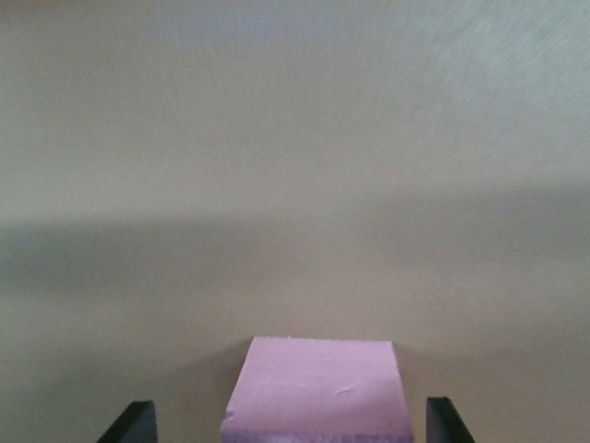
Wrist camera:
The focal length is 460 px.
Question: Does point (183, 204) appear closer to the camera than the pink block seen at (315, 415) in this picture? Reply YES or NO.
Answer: NO.

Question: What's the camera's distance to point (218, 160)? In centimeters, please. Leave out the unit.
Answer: 18.6

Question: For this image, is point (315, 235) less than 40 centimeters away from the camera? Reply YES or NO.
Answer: YES.

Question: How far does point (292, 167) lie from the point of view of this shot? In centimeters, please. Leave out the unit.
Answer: 18.4

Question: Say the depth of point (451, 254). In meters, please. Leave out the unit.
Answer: 0.185

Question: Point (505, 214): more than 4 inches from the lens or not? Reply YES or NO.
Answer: YES.

